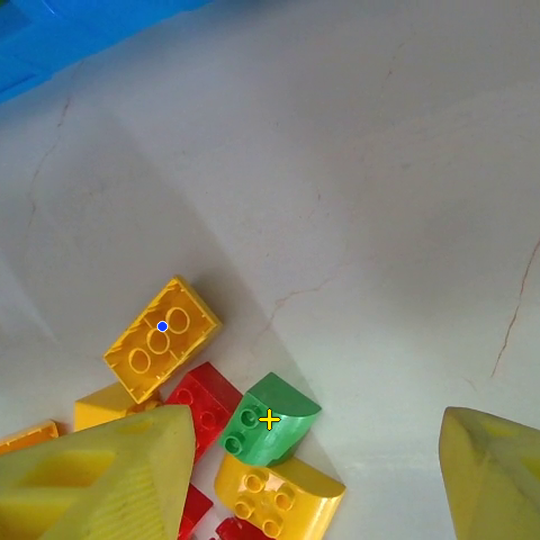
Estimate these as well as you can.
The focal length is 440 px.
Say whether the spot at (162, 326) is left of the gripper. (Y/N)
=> Y
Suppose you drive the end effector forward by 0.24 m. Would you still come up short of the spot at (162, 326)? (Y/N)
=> N
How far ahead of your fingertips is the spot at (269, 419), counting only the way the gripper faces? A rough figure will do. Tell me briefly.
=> Roughly 0.07 m ahead of the tips.
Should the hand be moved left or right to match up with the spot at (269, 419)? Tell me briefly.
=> The answer is left.
